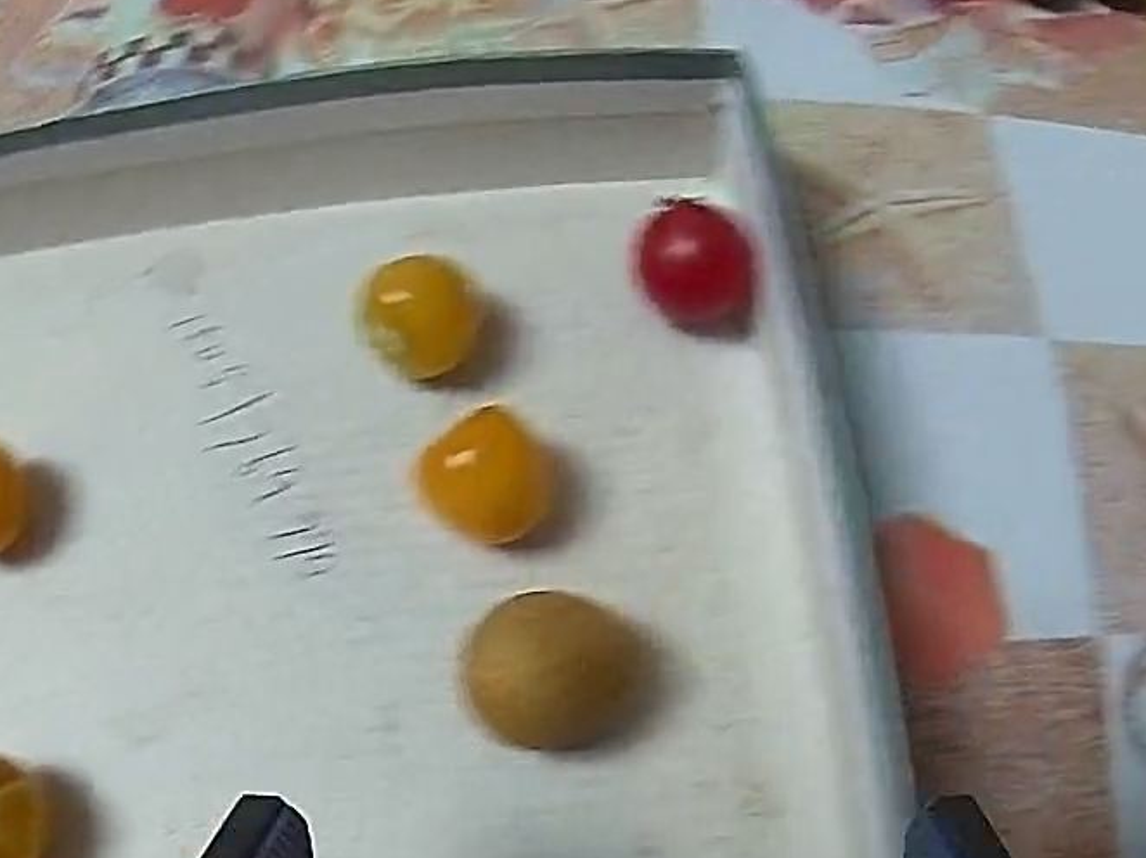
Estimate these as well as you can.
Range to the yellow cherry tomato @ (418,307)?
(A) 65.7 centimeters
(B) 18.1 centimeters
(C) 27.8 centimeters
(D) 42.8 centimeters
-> (B)
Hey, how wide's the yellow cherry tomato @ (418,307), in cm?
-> 2.3 centimeters
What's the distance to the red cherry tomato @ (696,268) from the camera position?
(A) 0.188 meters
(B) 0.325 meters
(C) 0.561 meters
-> (A)
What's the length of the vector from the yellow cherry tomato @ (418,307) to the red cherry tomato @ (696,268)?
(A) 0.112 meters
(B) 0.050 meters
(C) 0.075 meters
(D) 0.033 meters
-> (B)
